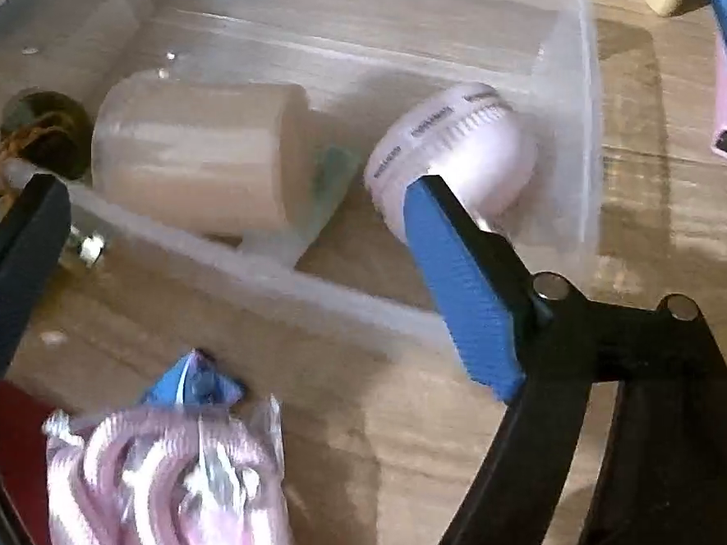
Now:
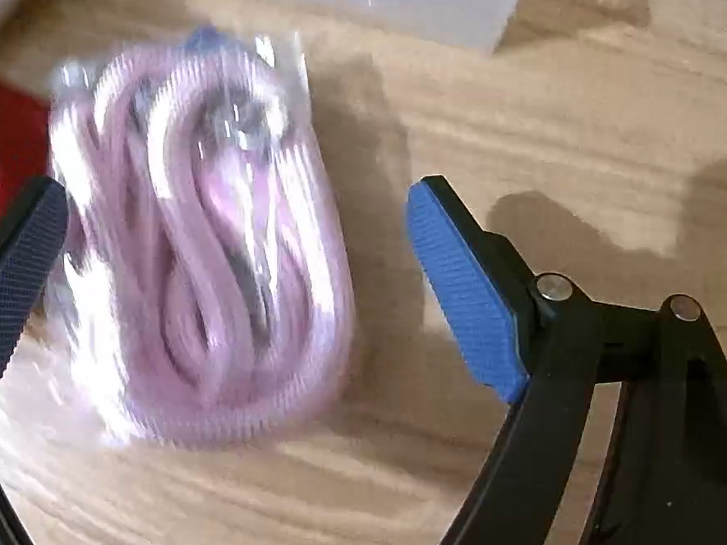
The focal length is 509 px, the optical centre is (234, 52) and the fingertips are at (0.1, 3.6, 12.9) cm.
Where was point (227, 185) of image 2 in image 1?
[204, 532]
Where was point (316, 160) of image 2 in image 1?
[282, 521]
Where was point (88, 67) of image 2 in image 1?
[80, 421]
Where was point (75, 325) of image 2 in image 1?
out of view
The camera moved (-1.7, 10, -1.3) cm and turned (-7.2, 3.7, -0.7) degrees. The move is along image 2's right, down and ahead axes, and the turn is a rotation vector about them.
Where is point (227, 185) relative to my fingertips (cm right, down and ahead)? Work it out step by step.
Same point in image 1: (204, 532)
Lens distortion: too large to triangulate
Depth ≈ 13.5 cm
Right of the camera = (x - centre x) * depth / focal length = (227 - 234) * 13.5 / 509 = -0.2 cm
Down from the camera = (y - centre y) * depth / focal length = (185 - 52) * 13.5 / 509 = 3.5 cm
Offset = (right, down, depth) - fingertips = (-0.2, 3.5, 13.5) - (0.1, 3.6, 12.9) = (-0.3, -0.1, 0.6) cm
Is that point where the fingertips would close? maybe
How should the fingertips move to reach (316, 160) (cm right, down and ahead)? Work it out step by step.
Same point in image 1: (282, 521)
Lens distortion: too large to triangulate
Depth ≈ 13.7 cm
Right of the camera = (x - centre x) * depth / focal length = (316 - 234) * 13.7 / 509 = 2.2 cm
Down from the camera = (y - centre y) * depth / focal length = (160 - 52) * 13.7 / 509 = 2.9 cm
Offset = (right, down, depth) - fingertips = (2.2, 2.9, 13.7) - (0.1, 3.6, 12.9) = (2.1, -0.7, 0.8) cm
Is that point where the fingertips would close? maybe
